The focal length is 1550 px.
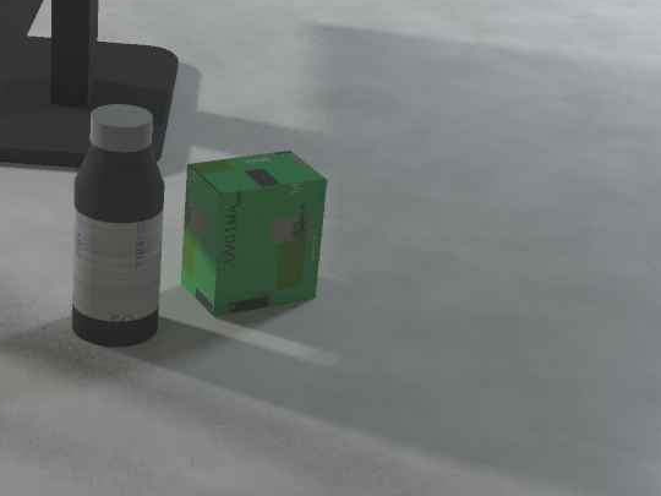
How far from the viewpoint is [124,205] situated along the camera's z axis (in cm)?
75.3

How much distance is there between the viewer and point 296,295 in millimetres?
848

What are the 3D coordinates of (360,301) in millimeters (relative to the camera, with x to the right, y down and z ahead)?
(17, 30, 857)

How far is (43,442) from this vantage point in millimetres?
705

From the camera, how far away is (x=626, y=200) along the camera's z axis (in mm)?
1018

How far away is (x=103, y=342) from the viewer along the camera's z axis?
30.97 inches

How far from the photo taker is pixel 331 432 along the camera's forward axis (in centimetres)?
73.5

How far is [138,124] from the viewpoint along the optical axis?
748 millimetres

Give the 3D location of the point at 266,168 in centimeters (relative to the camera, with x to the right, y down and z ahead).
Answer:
(-3.4, -4.2, 82.8)

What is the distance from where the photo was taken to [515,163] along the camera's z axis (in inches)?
41.64

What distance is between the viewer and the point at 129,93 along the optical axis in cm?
108.1

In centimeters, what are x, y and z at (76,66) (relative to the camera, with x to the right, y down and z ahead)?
(-17.0, -12.1, 104.0)

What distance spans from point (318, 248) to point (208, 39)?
432 mm

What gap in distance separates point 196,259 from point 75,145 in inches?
7.74

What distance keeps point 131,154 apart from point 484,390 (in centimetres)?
21.2
